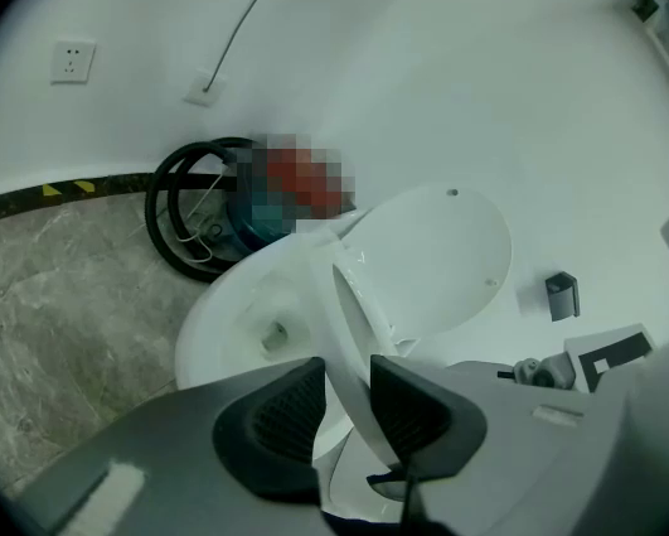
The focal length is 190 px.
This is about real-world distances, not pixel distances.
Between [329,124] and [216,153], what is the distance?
1.779 ft

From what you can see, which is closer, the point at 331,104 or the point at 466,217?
the point at 466,217

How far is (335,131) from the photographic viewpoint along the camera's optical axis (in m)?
0.792

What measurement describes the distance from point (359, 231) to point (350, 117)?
0.664 m

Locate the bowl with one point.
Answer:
(231, 328)

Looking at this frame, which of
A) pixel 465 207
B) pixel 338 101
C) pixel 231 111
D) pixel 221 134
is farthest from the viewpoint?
pixel 338 101

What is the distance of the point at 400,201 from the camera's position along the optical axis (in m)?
0.423

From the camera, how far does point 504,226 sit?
0.361 meters

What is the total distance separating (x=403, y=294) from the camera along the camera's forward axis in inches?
18.04

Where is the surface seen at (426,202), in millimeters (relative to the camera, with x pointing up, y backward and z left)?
(157, -408, -218)

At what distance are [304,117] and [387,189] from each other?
45.9cm

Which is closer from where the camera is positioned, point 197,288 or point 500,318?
point 197,288

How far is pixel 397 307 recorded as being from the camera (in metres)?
0.467

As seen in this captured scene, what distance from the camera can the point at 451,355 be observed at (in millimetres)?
815

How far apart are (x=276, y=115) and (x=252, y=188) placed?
0.993 feet

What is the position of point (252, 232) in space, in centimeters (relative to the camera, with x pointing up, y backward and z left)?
(11.7, -61.2, 27.6)

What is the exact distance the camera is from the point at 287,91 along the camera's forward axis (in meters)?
0.476

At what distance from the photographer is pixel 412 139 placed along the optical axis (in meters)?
0.652

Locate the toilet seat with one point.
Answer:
[350, 333]
